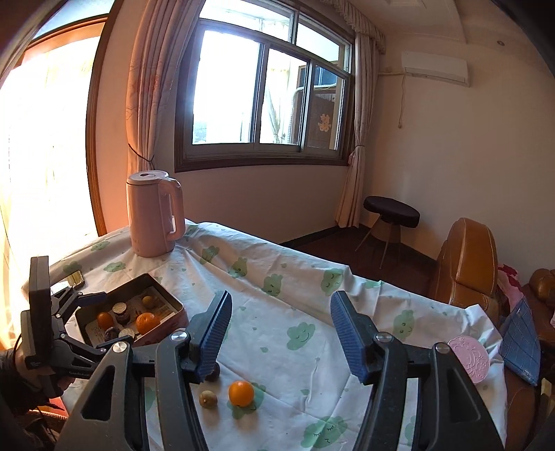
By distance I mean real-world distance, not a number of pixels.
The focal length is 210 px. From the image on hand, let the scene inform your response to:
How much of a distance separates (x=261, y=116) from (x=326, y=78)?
97.5cm

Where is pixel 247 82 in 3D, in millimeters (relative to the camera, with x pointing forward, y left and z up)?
(1239, 240, 1143)

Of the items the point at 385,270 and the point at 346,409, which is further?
the point at 385,270

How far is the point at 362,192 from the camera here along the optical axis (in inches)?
92.02

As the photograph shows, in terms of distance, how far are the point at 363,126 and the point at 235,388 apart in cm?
237.5

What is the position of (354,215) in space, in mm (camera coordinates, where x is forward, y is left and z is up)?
(2374, -872, 277)

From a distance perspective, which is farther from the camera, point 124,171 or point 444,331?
point 124,171

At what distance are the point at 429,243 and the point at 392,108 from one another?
161.5 cm

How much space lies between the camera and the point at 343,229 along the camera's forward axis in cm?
256.1

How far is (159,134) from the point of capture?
91.4 centimetres

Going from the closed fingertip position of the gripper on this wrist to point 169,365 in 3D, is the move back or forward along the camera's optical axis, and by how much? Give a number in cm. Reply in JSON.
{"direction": "back", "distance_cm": 6.9}

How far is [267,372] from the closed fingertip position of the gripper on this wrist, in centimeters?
23.1

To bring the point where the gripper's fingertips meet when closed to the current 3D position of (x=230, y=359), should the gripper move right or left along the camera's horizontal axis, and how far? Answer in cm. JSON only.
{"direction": "left", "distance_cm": 8.0}

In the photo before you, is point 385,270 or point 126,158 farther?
point 385,270

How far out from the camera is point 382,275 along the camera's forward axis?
176.2 centimetres

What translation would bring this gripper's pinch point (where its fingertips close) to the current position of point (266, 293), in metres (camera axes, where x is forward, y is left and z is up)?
(0.309, 0.030, -0.079)

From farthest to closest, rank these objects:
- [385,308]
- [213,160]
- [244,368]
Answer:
1. [213,160]
2. [385,308]
3. [244,368]

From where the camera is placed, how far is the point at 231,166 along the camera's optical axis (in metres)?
1.369

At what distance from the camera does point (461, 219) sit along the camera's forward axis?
3.627 ft

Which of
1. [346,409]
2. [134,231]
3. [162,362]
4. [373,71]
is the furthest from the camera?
[373,71]

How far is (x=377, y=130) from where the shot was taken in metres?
2.102

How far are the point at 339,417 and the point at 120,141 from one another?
4.422 feet

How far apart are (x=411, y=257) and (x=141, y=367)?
2.553 m

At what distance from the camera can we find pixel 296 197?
1.903 meters

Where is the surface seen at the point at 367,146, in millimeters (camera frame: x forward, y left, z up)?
(2213, -1036, 1094)

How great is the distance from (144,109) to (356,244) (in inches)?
88.38

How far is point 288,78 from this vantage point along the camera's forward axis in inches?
56.52
